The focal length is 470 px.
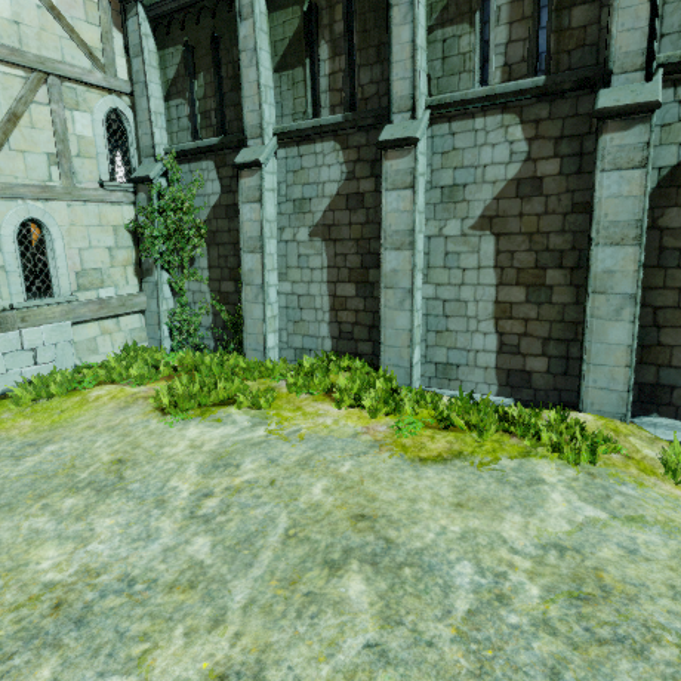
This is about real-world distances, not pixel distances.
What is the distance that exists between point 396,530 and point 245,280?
25.8 feet

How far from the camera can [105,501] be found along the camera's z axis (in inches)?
244

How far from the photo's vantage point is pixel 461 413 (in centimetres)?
761

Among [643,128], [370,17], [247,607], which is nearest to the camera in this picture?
[247,607]

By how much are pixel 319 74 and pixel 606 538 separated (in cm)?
995

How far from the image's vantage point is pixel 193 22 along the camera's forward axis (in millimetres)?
11562

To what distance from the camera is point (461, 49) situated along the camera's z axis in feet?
28.4

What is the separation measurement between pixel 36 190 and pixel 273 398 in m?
7.58

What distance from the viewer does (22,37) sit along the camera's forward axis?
1029cm

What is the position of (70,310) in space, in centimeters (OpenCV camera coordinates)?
(-653, -75, 1142)

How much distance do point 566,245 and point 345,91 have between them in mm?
5546

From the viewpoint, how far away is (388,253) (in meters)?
9.38

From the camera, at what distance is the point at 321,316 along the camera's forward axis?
10.9m

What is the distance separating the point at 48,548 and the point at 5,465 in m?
2.87

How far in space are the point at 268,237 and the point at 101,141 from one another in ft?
17.3

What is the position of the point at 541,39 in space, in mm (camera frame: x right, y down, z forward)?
(4706, -7075, 10986)

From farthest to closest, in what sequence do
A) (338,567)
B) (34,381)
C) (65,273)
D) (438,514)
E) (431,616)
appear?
(65,273) → (34,381) → (438,514) → (338,567) → (431,616)

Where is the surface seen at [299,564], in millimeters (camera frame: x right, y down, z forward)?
(-386, 2123, 4538)

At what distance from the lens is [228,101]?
1151cm

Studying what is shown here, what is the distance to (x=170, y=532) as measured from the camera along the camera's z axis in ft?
17.8

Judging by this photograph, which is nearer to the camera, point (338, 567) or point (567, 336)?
point (338, 567)

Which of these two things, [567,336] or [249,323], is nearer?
[567,336]

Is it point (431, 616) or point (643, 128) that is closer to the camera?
point (431, 616)
